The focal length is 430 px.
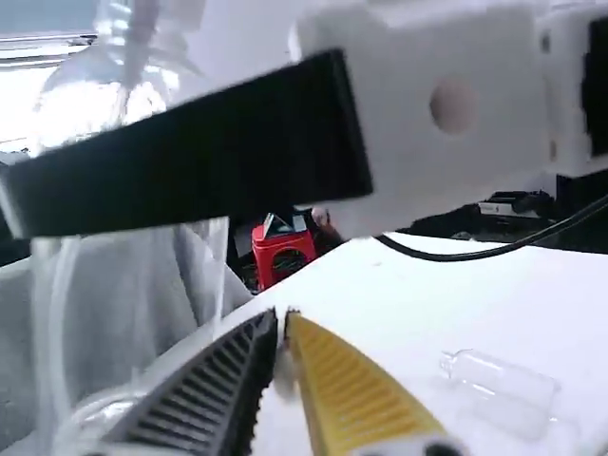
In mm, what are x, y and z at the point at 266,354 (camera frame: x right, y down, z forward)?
(-11, 34, 117)

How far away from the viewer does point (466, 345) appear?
0.464m

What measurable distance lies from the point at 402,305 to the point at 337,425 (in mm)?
500

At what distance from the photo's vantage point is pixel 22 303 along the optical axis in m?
0.451

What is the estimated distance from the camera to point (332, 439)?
0.275ft

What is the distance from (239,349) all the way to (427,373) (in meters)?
0.380

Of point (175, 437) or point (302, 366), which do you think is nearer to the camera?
point (175, 437)

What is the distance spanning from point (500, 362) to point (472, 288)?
5.85 inches

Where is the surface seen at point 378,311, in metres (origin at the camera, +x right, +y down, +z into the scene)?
(0.097, 0.109, 0.571)

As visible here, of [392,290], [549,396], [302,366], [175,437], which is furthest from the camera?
[392,290]

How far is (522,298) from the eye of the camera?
51.7 centimetres

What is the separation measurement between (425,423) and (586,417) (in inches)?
13.85

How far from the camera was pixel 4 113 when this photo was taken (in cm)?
179.0

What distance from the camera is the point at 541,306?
49.6 centimetres

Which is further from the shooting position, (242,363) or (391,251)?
(391,251)

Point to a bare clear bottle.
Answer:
(499, 381)

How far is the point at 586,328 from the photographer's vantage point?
17.42 inches

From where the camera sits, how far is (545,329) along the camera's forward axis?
458 millimetres
